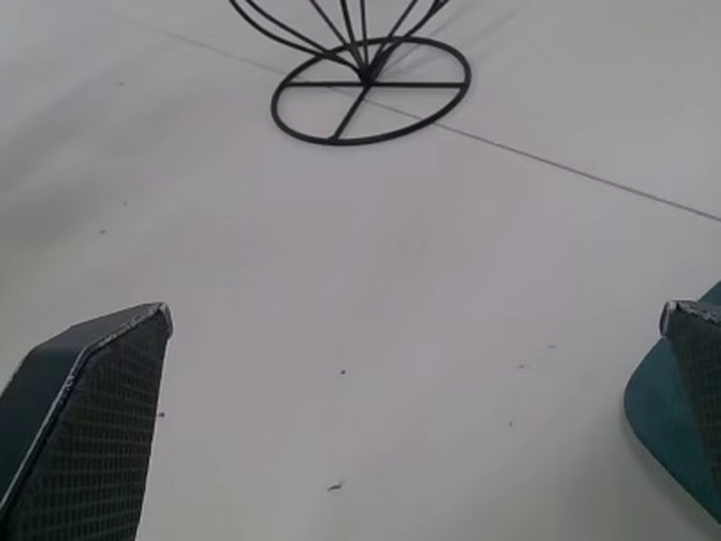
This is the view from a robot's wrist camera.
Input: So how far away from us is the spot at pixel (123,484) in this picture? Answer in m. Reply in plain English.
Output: Looks like 0.078 m.
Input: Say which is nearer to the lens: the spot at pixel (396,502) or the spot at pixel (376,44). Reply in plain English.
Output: The spot at pixel (396,502), I think.
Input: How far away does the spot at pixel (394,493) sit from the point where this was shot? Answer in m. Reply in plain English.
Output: Around 0.236 m.
